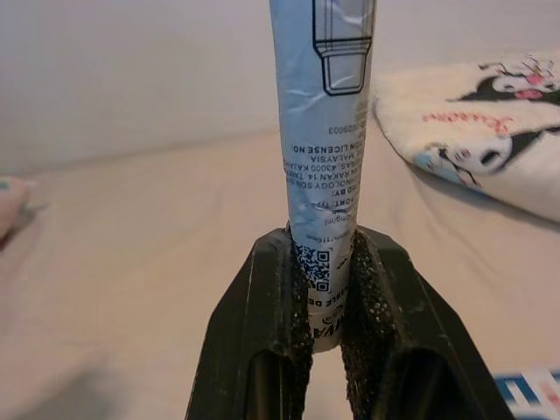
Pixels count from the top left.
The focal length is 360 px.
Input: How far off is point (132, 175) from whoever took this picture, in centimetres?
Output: Approximately 83.7 cm.
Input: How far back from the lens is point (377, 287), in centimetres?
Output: It's about 6.7 cm away.
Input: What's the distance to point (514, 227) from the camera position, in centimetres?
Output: It's 46.0 cm away.
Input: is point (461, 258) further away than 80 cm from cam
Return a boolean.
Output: false
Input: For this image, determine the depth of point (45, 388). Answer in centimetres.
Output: It's 38.6 cm away.
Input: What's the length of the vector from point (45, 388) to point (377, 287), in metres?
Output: I get 0.456 m.
